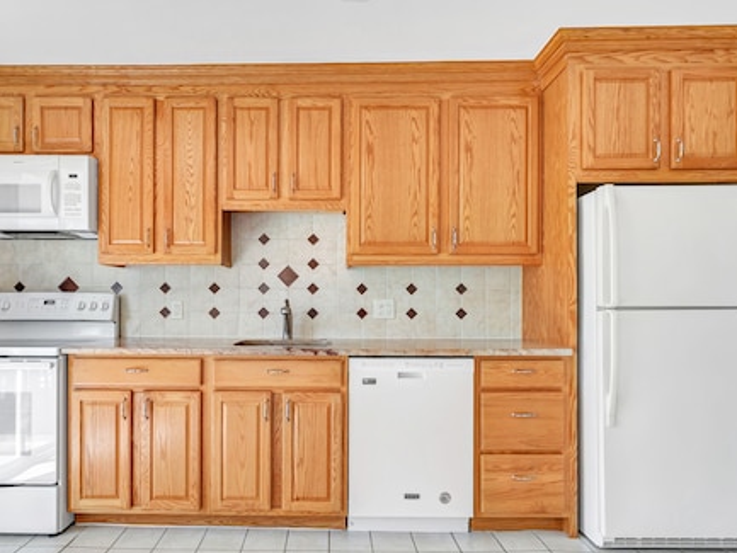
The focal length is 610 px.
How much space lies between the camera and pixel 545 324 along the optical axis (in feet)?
10.5

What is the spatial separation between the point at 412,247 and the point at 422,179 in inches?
14.1

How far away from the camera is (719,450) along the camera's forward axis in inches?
106

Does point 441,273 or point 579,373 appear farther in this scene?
point 441,273

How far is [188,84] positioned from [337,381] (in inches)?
68.9

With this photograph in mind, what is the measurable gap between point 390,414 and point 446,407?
27cm

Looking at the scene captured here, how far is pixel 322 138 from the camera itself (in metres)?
3.22

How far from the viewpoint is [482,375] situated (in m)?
2.89

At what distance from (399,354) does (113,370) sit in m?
1.38

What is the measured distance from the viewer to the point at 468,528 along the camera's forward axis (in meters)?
2.89

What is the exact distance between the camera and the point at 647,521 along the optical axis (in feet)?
8.80

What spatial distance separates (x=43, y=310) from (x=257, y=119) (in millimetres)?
1599

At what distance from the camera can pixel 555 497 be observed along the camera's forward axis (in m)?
2.86

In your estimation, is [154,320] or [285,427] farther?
[154,320]

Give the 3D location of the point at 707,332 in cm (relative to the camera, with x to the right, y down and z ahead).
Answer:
(146, 25, 272)

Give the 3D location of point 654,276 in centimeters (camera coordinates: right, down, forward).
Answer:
(123, 0, 271)

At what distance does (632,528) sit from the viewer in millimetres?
2682

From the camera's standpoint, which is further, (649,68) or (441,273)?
(441,273)

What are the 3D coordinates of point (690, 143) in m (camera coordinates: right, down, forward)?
(1.47, -0.61, 2.93)

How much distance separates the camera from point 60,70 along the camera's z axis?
3098 millimetres

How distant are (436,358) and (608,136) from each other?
1298mm
